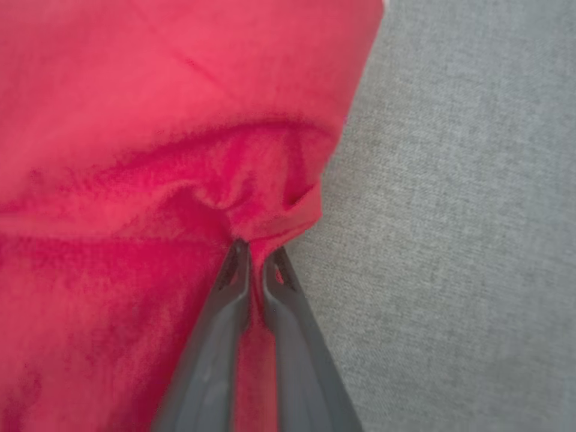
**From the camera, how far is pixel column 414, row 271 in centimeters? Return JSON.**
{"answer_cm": 10.7}

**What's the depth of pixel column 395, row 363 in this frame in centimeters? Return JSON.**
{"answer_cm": 10.3}

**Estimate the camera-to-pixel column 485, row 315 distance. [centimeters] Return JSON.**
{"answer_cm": 10.4}

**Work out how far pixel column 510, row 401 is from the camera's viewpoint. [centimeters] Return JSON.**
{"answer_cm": 10.0}

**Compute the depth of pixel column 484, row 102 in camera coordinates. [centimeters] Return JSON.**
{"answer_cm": 11.6}

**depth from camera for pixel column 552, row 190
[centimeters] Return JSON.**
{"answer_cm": 10.9}

